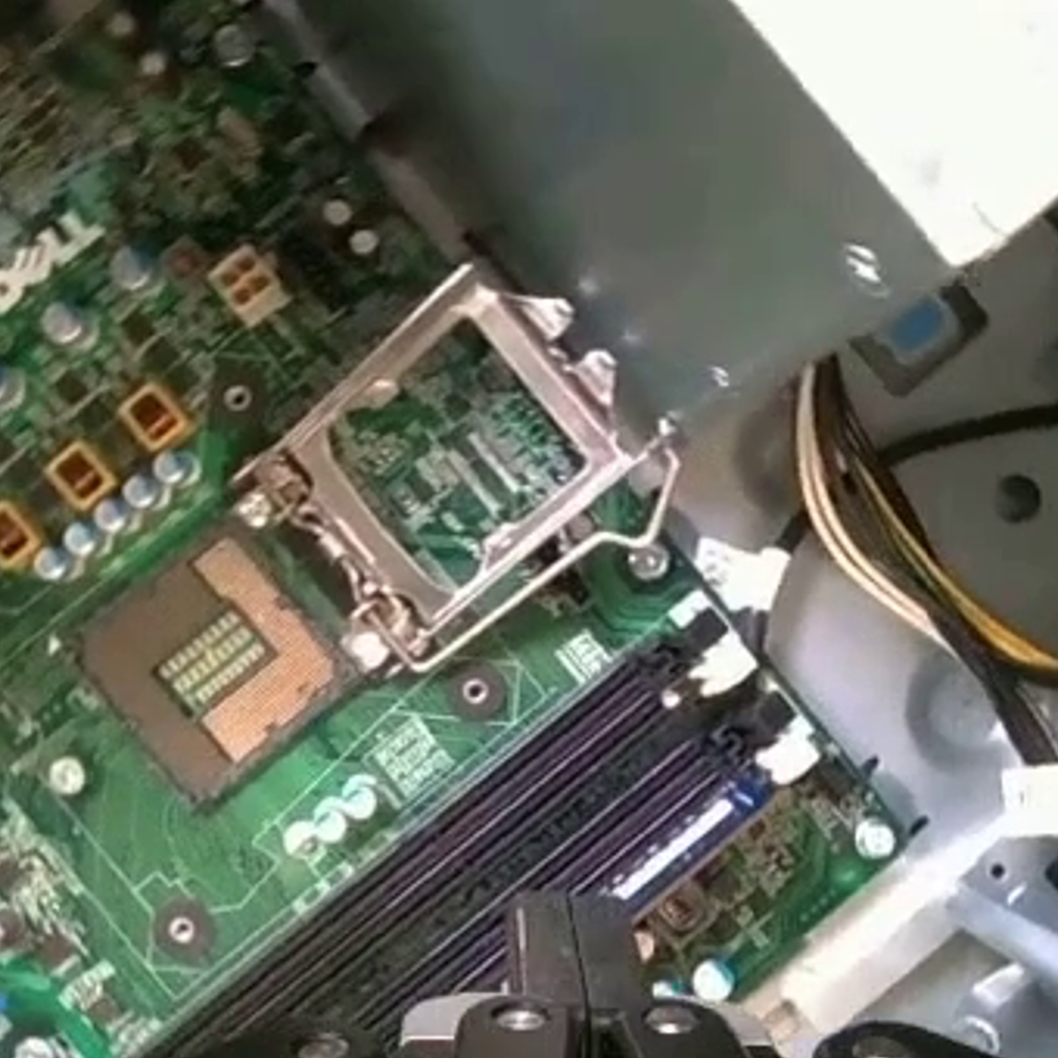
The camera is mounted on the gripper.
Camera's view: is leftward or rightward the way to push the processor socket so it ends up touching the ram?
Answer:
rightward
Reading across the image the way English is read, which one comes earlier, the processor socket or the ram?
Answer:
the processor socket
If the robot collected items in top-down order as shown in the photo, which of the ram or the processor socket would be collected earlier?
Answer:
the processor socket
